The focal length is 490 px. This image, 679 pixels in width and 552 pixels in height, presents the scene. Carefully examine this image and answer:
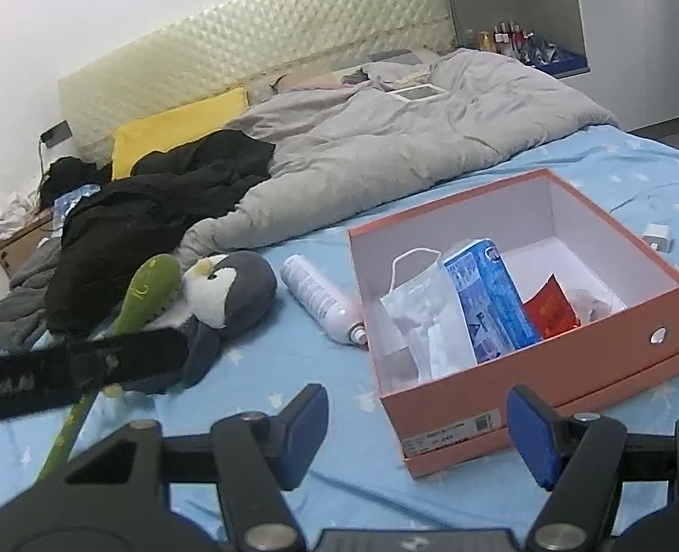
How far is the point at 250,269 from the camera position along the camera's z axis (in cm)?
74.9

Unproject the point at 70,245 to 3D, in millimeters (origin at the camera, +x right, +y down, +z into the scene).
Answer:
(-599, -66, 969)

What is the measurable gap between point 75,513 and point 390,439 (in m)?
0.484

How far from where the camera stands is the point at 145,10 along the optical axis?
190.1 centimetres

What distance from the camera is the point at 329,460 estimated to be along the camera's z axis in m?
0.509

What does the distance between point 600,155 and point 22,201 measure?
221.6 centimetres

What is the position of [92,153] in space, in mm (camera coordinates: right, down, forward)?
(-1192, -563, 2080)

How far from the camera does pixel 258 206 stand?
94.8 centimetres

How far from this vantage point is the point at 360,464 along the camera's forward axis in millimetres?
493

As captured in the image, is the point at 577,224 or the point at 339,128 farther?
the point at 339,128

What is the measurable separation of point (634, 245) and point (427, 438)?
0.303m

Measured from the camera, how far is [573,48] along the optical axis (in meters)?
1.811

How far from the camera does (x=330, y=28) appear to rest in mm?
1978

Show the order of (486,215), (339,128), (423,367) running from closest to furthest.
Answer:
(423,367) < (486,215) < (339,128)

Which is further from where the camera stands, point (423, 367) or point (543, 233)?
point (543, 233)

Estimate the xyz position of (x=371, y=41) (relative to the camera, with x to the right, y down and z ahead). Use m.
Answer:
(0.111, -1.039, 2.016)

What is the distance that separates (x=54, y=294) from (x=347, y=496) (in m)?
0.781

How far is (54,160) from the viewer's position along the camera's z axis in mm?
2084

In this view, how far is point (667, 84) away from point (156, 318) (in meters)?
2.374

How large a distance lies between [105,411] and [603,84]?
2.167 meters

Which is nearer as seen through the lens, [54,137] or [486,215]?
[486,215]

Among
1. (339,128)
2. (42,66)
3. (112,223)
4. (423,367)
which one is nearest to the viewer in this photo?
(423,367)

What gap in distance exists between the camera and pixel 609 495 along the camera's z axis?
6.0 cm
